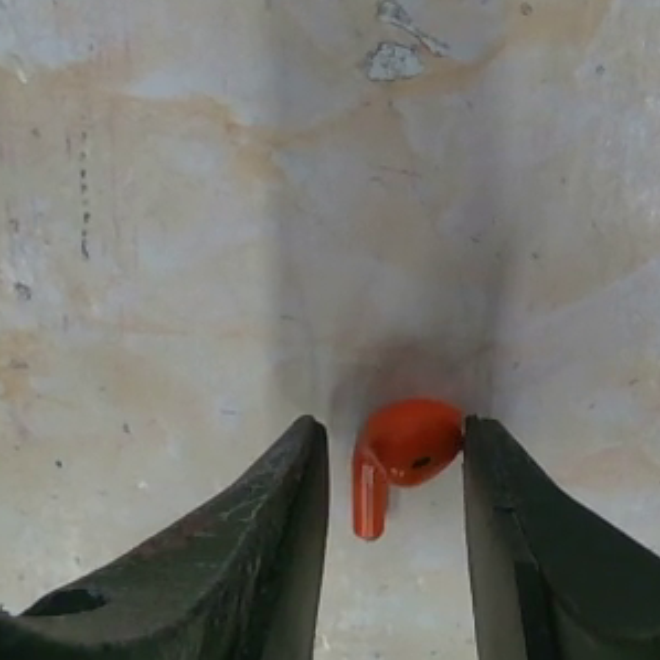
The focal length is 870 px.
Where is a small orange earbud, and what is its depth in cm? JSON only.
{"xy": [409, 440], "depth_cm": 14.9}
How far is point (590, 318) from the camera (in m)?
0.143
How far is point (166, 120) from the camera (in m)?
0.131
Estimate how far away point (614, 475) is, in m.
0.157
